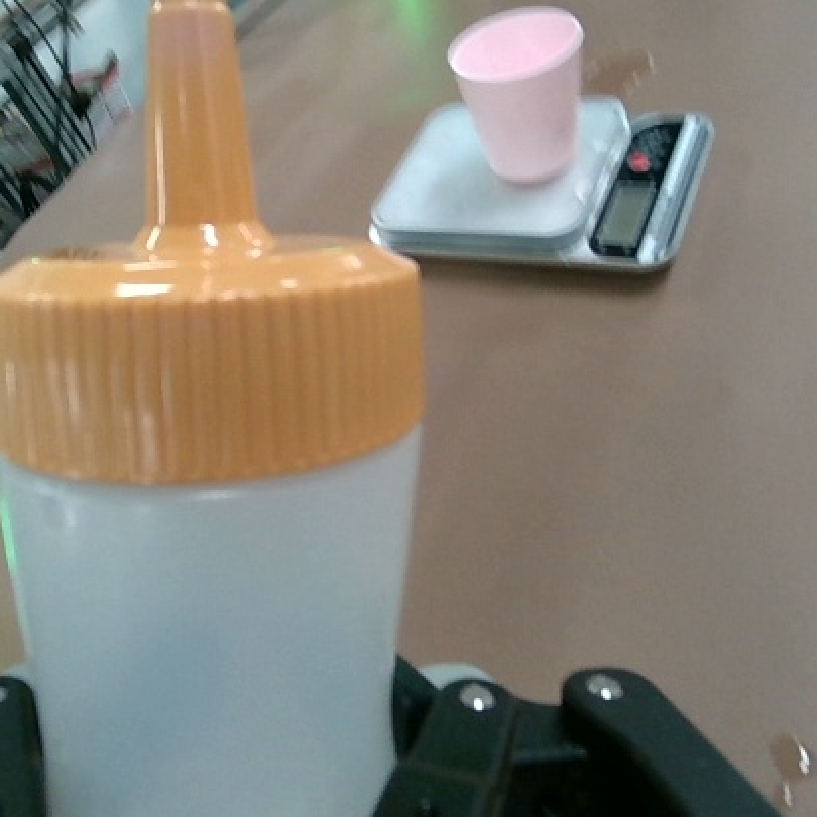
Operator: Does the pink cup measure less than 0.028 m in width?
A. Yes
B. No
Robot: B
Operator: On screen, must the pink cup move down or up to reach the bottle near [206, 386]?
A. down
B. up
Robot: A
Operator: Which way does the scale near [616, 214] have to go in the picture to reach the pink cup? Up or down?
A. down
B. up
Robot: B
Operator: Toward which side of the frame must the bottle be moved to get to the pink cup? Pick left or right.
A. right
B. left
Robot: A
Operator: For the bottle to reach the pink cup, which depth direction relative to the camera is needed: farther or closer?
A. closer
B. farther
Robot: B
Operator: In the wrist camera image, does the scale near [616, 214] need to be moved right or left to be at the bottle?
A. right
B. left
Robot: B
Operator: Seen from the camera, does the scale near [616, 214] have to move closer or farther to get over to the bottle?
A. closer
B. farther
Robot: A
